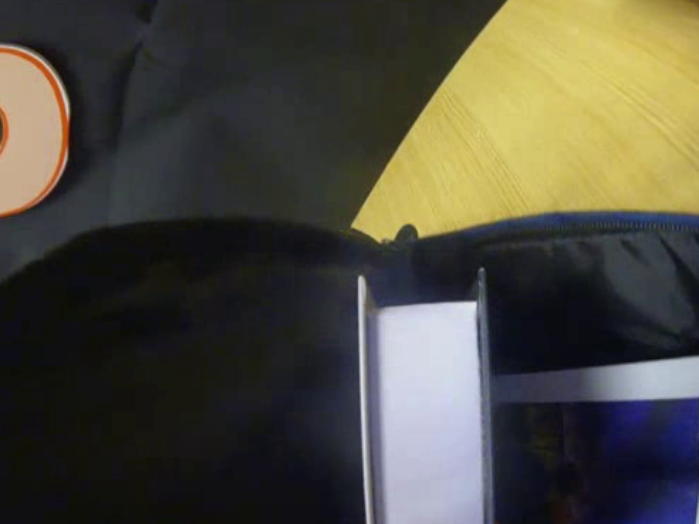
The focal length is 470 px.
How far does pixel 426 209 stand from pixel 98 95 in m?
0.353

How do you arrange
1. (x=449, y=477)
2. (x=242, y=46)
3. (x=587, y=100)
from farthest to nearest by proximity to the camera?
(x=242, y=46) > (x=587, y=100) > (x=449, y=477)

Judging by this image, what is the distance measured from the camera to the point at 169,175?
1.788 feet

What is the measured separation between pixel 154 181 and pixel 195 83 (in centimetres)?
18.0

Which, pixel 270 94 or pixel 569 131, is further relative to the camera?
pixel 270 94

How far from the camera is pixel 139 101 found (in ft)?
1.363

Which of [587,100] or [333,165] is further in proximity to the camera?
[333,165]

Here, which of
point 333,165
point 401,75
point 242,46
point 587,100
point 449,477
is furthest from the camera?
point 333,165

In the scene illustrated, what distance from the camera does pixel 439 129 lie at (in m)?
0.451

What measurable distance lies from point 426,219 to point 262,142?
0.697 feet

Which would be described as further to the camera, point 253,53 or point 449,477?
point 253,53

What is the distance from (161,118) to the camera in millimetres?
451

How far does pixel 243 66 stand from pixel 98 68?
0.137 metres

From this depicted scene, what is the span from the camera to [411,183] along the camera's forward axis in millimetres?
490

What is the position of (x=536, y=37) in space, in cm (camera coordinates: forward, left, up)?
(34.4, -14.8, 23.4)

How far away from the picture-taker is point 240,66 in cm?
40.6

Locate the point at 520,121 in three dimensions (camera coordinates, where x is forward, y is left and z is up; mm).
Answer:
(356, -134, 139)

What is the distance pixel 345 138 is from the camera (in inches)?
21.03

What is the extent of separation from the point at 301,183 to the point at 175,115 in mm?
201

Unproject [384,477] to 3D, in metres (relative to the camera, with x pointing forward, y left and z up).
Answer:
(0.098, -0.008, -0.056)

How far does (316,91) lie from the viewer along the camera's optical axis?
0.463 metres

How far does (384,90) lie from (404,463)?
0.473 meters

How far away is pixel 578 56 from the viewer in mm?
306
